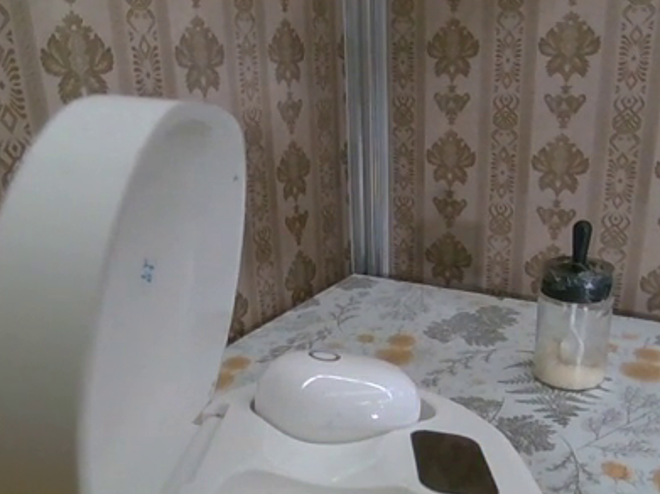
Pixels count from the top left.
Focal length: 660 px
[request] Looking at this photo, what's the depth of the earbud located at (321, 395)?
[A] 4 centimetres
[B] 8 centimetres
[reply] B
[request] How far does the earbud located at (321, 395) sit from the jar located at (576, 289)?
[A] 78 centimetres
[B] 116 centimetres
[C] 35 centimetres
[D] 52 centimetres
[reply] D
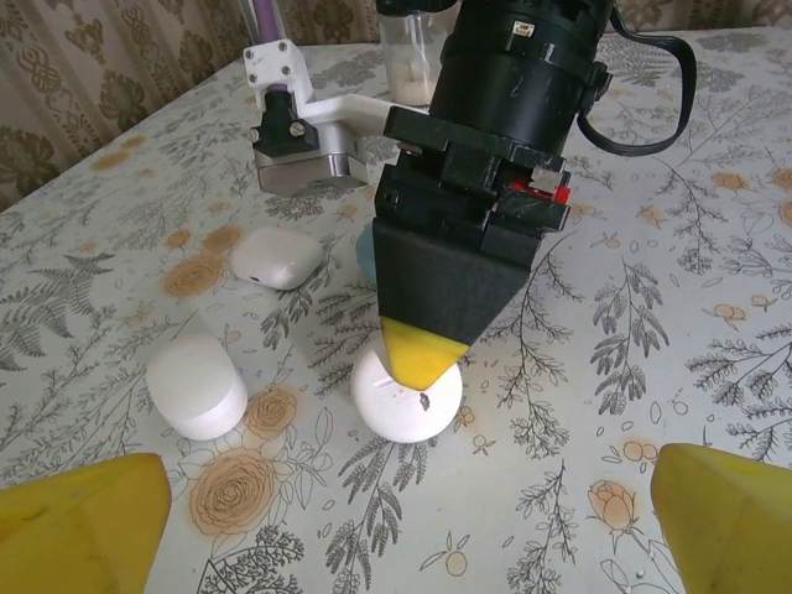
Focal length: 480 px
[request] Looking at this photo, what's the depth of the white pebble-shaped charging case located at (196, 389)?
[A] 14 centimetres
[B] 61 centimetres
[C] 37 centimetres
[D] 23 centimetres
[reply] D
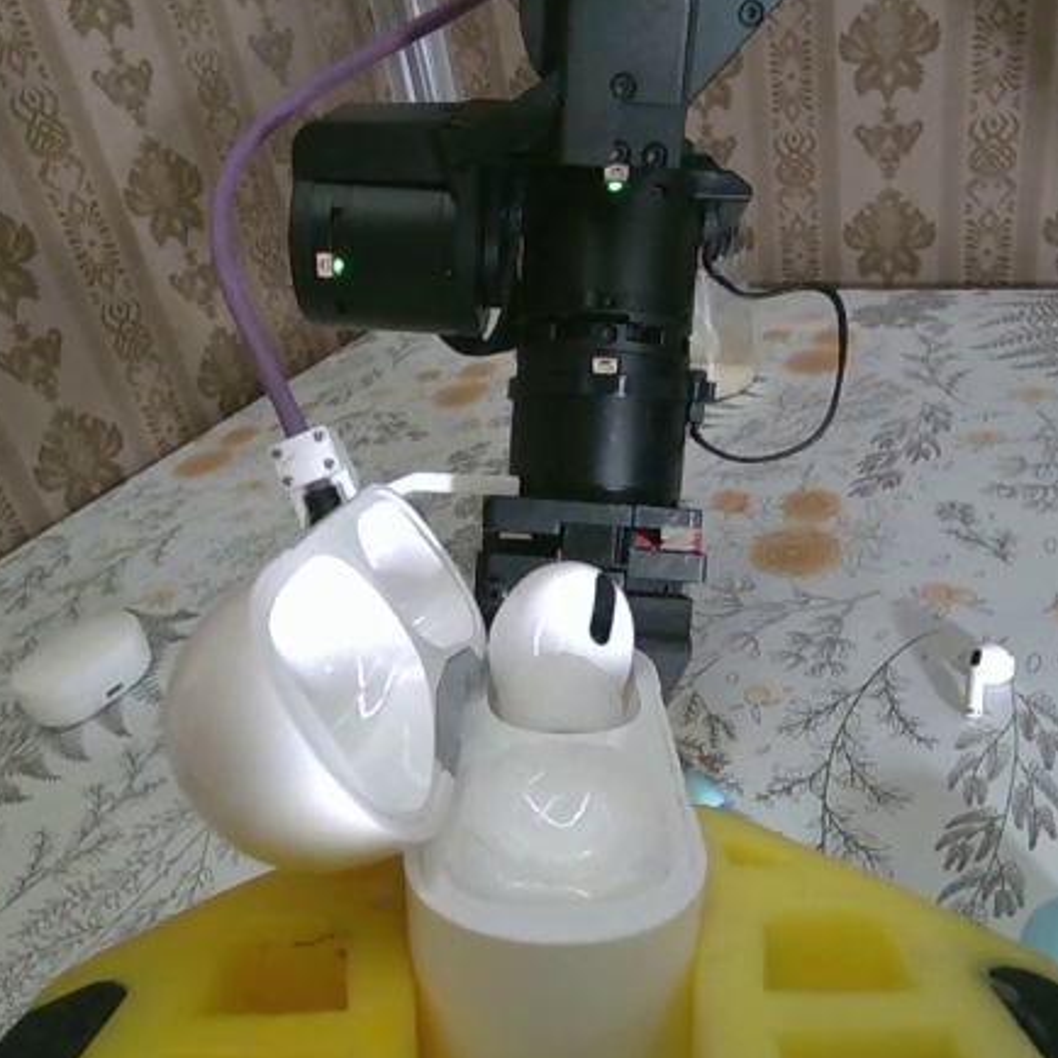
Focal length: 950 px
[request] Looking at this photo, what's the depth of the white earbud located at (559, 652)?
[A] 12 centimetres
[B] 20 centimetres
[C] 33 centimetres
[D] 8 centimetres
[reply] D
